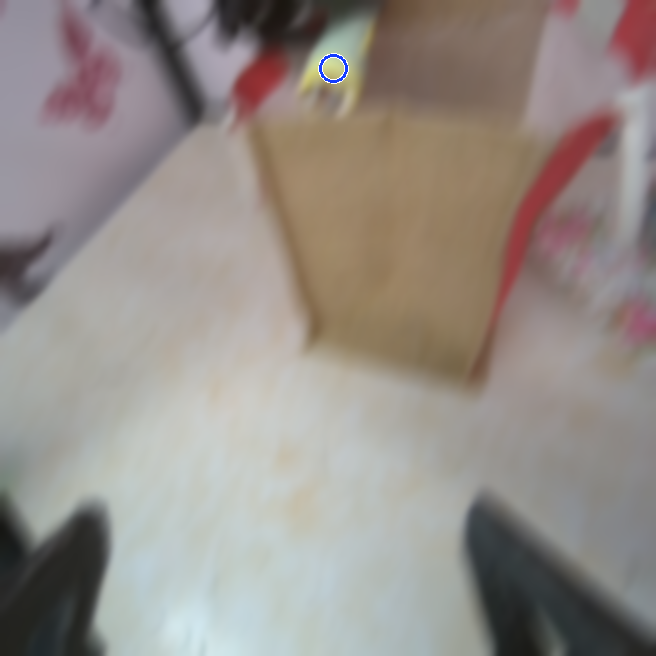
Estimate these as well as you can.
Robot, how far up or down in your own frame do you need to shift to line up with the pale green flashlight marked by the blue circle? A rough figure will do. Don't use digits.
One hundred eighteen millimetres up.
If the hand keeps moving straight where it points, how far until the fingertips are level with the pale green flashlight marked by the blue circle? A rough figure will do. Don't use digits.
Two hundred fifty millimetres.
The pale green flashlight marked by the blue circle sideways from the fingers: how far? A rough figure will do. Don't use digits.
Thirty-three millimetres right.
